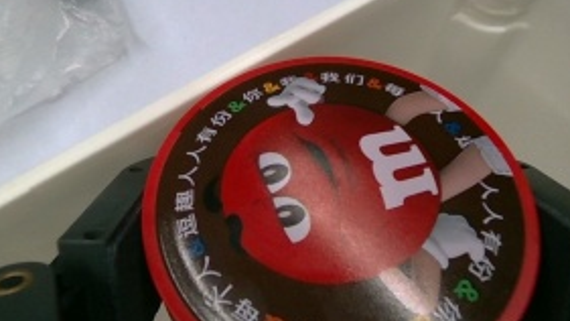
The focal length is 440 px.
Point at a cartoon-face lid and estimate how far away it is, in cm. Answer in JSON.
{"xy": [341, 224], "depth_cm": 5.9}
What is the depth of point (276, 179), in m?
0.06
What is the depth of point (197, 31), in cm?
21.5
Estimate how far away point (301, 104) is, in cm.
7.3
